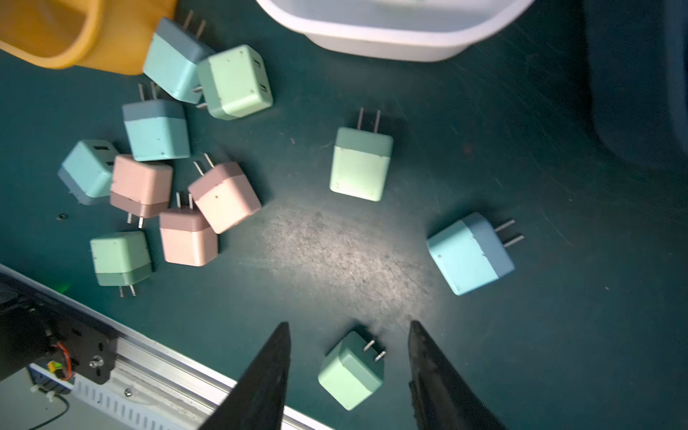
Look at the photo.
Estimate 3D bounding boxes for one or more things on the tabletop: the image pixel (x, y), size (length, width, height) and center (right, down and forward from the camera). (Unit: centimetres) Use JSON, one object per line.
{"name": "green charger", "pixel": [234, 84], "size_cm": [5.3, 4.4, 2.6], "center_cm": [-8.6, -9.6, 19.3]}
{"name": "blue charger", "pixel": [173, 55], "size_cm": [5.8, 4.2, 2.6], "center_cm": [-12.9, -12.1, 19.5]}
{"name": "blue charger", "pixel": [156, 129], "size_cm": [5.6, 4.2, 2.6], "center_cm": [-16.2, -7.4, 21.1]}
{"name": "pink charger", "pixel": [225, 197], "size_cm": [5.7, 4.4, 2.5], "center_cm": [-10.3, -2.0, 21.2]}
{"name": "green charger", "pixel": [353, 370], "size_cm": [5.1, 4.6, 2.7], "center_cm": [0.8, 12.3, 22.2]}
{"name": "pink charger", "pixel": [187, 238], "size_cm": [5.6, 4.1, 2.6], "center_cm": [-14.1, 1.1, 22.5]}
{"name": "pink charger", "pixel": [142, 190], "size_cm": [5.3, 4.2, 2.6], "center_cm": [-18.7, -2.3, 22.6]}

